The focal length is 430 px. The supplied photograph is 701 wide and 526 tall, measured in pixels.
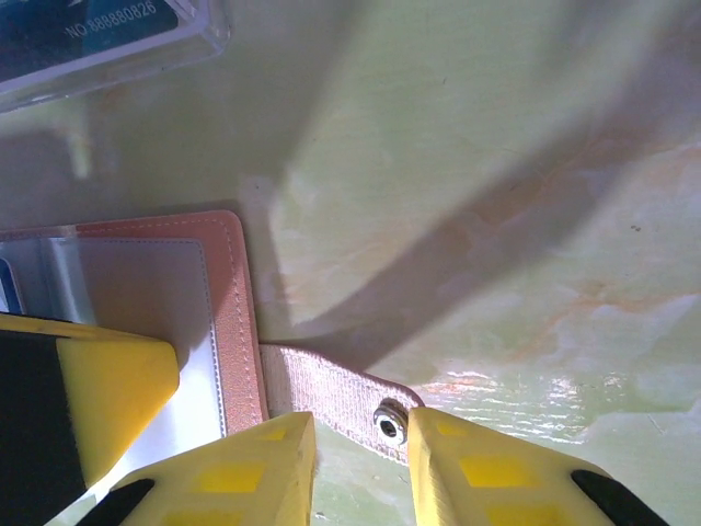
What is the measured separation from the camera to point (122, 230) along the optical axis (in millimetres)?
134

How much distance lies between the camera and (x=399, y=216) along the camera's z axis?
0.11 metres

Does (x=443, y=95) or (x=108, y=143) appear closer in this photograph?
(x=443, y=95)

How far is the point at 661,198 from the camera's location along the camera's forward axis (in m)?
0.09

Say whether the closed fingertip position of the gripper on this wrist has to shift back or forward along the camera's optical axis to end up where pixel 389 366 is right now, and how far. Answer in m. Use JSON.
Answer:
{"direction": "forward", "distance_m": 0.027}

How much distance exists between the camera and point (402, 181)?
0.350 feet

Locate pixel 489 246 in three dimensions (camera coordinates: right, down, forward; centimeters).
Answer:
(3.3, -0.4, 10.4)

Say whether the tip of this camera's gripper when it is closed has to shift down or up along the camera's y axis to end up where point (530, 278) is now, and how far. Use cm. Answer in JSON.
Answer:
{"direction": "up", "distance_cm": 3.3}

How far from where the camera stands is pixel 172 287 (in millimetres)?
134

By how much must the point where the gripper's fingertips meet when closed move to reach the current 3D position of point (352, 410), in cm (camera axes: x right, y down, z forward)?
(-0.2, 0.7, 3.4)

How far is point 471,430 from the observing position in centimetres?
7.8

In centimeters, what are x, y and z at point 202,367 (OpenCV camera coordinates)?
(-4.8, 3.3, 13.6)

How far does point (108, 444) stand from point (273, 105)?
93 mm

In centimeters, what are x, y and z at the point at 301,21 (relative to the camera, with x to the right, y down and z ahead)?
(-1.3, -6.0, 10.4)

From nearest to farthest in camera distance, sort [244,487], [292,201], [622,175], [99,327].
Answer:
[244,487], [622,175], [292,201], [99,327]

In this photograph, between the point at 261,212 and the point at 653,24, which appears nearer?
the point at 653,24

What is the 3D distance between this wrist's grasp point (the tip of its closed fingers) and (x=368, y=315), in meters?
0.03

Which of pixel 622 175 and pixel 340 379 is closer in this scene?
pixel 622 175

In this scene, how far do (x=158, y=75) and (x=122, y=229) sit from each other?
0.05m

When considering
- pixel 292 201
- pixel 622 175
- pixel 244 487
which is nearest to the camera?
pixel 244 487

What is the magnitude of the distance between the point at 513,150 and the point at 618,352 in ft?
0.18

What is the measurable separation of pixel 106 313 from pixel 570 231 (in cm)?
14.3

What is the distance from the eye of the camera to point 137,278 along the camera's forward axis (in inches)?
5.40

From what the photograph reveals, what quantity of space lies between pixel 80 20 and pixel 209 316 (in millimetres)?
84

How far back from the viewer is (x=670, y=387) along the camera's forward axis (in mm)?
100

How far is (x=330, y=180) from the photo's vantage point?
0.367 feet

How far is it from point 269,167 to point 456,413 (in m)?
0.09
